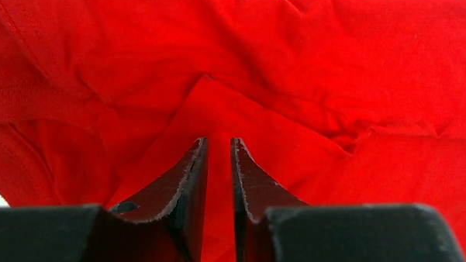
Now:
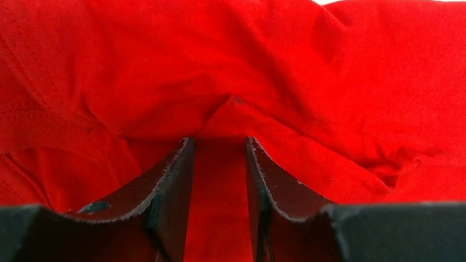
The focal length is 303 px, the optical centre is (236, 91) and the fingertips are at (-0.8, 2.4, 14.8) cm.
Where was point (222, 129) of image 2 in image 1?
[199, 103]
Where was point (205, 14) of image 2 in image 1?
[183, 3]
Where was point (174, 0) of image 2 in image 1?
out of view
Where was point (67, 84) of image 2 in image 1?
[65, 61]
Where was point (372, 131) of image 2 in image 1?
[331, 105]
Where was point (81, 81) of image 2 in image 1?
[77, 58]
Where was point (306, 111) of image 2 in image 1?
[272, 87]
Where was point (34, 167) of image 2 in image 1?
[35, 136]
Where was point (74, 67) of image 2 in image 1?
[71, 46]
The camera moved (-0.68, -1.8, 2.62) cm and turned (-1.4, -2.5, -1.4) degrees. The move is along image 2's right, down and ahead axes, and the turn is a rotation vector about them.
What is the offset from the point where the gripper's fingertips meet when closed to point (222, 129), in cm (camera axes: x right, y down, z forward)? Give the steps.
Match in image 1: (199, 103)
Lens distortion: small
Without the rotation = (199, 103) rotated by (1.4, 2.5, 1.4) degrees = (212, 95)
Parallax in y = 95 - 129 = -34 px
Pixels from centre = 95 - 91 = 4 px
Depth = (focal length * move down - pixels from centre * move ahead) / parallax = (303 * (-1.8) - 4 * 2.62) / (-34) = (-545.4 - 10.48) / (-34) = -555.88 / (-34) = 16.3 cm
Right of the camera = (x - centre x) * depth / focal length = (222 - 236) * 16.3 / 303 = -0.8 cm
Down from the camera = (y - centre y) * depth / focal length = (129 - 91) * 16.3 / 303 = 2.0 cm
Offset = (right, down, depth) - fingertips = (-0.8, 2.0, 16.3) - (-0.8, 2.4, 14.8) = (0.0, -0.4, 1.5) cm
Between the fingers? maybe
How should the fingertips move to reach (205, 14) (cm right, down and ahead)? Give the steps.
Match in image 1: (183, 3)
Lens distortion: small
Without the rotation = (183, 3) rotated by (1.4, 2.5, 1.4) degrees = (198, -6)
Parallax in y = -6 - 14 = -20 px
Pixels from centre = -6 - 91 = -97 px
Depth = (focal length * move down - pixels from centre * move ahead) / parallax = (303 * (-1.8) - (-97) * 2.62) / (-20) = (-545.4 - (-254.14)) / (-20) = -291.26 / (-20) = 14.6 cm
Right of the camera = (x - centre x) * depth / focal length = (205 - 236) * 14.6 / 303 = -1.5 cm
Down from the camera = (y - centre y) * depth / focal length = (14 - 91) * 14.6 / 303 = -3.7 cm
Offset = (right, down, depth) - fingertips = (-1.5, -3.7, 14.6) - (-0.8, 2.4, 14.8) = (-0.7, -6.1, -0.2) cm
Between the fingers? no
